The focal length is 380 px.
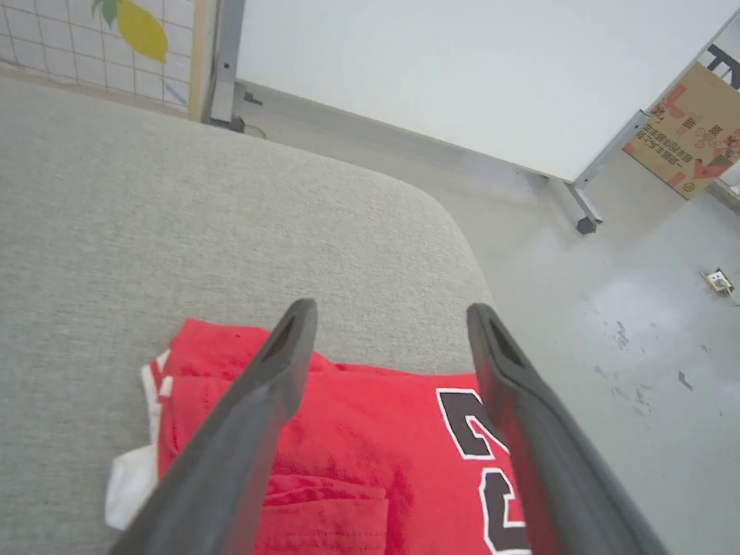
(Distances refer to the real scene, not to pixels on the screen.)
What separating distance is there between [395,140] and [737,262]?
176.0 centimetres

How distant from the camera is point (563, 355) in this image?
90.6cm

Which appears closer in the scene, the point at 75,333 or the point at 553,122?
the point at 75,333

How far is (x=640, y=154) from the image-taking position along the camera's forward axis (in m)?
1.993

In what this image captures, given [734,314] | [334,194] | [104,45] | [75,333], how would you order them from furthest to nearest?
[734,314]
[104,45]
[334,194]
[75,333]

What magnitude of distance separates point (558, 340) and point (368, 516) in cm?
90.7

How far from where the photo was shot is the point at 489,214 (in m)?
1.156

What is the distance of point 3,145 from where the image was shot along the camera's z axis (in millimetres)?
230

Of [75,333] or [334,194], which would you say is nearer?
[75,333]

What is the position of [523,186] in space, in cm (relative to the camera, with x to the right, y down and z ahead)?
(54.5, -32.2, 133.5)

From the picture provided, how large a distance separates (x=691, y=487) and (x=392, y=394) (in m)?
1.001

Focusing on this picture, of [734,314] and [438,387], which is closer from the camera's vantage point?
[438,387]

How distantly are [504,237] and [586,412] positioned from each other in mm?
515

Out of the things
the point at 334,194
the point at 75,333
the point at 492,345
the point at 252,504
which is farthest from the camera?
the point at 334,194

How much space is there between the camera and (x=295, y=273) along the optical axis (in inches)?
10.39

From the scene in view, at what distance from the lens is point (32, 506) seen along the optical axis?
0.142 metres

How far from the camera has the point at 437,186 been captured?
44.57 inches

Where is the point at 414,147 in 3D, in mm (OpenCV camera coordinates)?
(143, -414, 1214)

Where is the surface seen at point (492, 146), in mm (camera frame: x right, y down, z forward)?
(365, -386, 1119)

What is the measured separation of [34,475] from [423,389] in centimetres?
18.6

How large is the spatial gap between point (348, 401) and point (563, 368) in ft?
2.741

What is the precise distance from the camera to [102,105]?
0.290 metres

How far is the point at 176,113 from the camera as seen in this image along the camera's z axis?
0.785 metres
